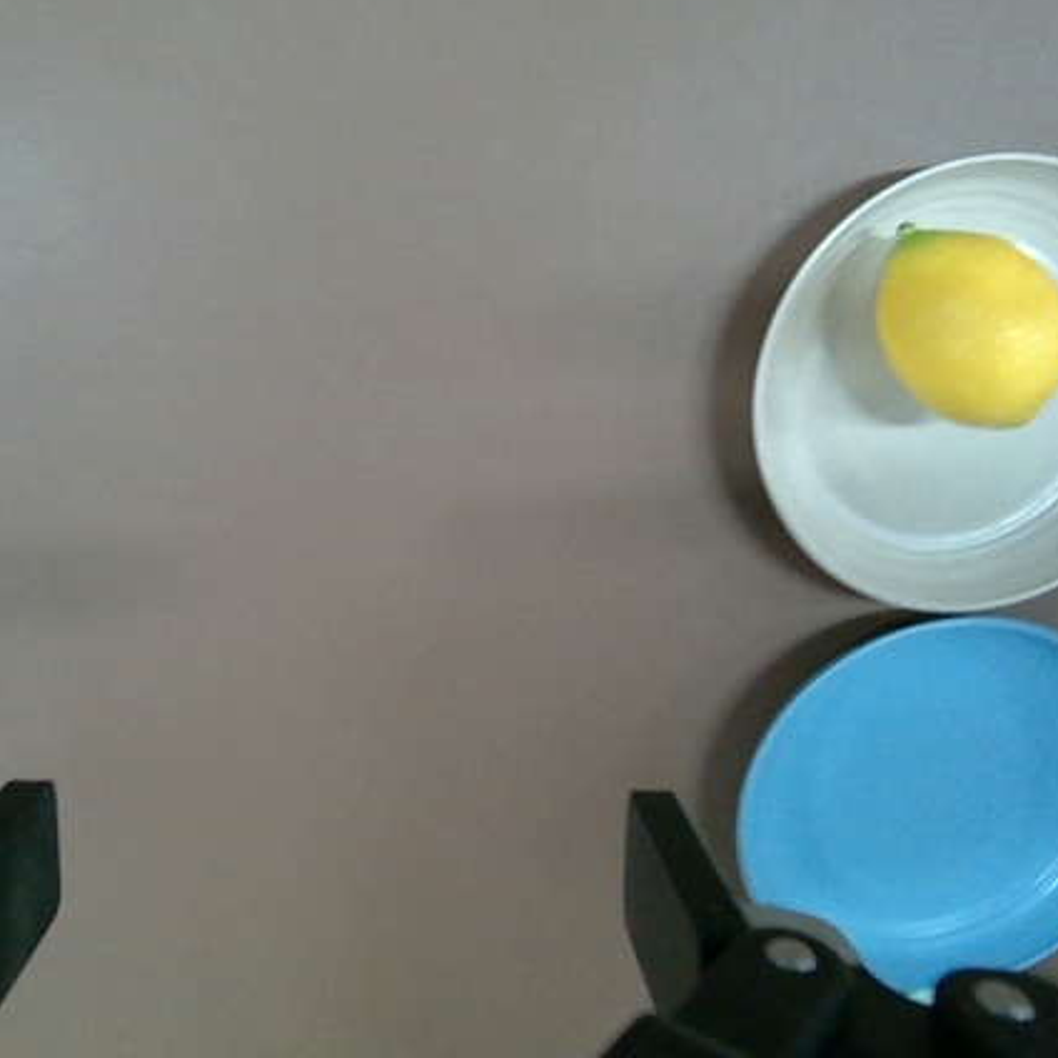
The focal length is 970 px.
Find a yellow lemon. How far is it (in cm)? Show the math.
Position in the image: (971, 325)
Endpoints: (953, 419), (998, 237)
Size in the image = sqrt((998 - 953)^2 + (419 - 237)^2) = 187 px
Physical size ≈ 7.0 cm
Depth = focal length * physical size / size in the image = 970 * 7.0 / 187 = 36.3 cm
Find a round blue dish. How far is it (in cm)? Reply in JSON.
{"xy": [946, 797], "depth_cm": 44.1}
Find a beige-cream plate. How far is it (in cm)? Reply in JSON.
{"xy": [946, 542], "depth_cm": 41.3}
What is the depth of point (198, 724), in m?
0.44
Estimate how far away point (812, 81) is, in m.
0.39
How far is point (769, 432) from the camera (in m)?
0.40
